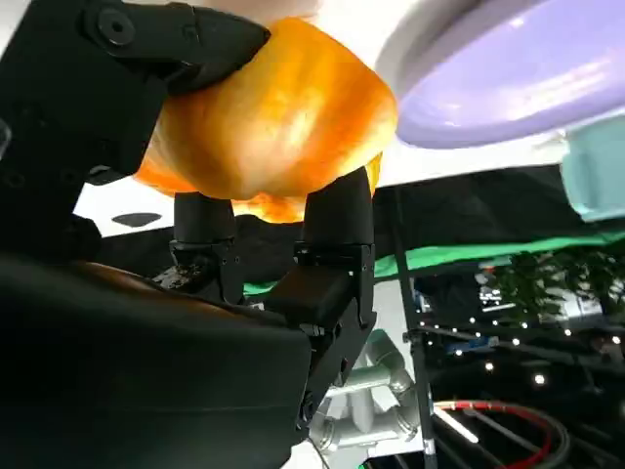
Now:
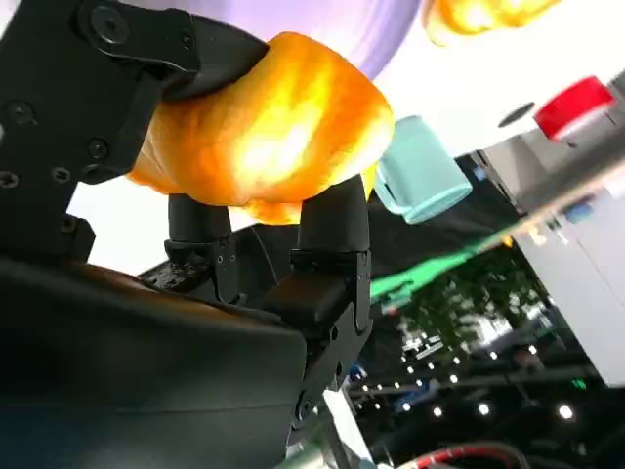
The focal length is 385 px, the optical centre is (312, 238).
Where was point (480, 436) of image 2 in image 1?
[527, 401]
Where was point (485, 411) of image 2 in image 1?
[540, 381]
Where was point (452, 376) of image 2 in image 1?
[515, 339]
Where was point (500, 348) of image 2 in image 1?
[579, 328]
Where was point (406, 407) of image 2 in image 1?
[458, 353]
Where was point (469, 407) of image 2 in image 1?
[523, 373]
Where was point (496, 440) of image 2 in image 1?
[541, 409]
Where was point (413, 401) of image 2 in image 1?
[467, 349]
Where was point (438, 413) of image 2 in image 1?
[489, 368]
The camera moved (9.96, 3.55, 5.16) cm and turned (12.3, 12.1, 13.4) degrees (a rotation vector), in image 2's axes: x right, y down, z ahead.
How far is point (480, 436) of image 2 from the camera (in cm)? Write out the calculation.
Same point in image 1: (527, 401)
Lens distortion: small
With the camera's turn undone = (527, 401) rotated by (-12.3, -12.1, -13.4) degrees = (486, 438)
Disparity in x = 486 - 480 = 6 px, too small to triangulate
Depth ≈ 447.2 cm
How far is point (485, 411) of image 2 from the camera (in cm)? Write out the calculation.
Same point in image 1: (540, 381)
Lens distortion: small
With the camera's turn undone = (540, 381) rotated by (-12.3, -12.1, -13.4) degrees = (491, 413)
Disparity in x = 491 - 485 = 6 px, too small to triangulate
Depth ≈ 445.4 cm
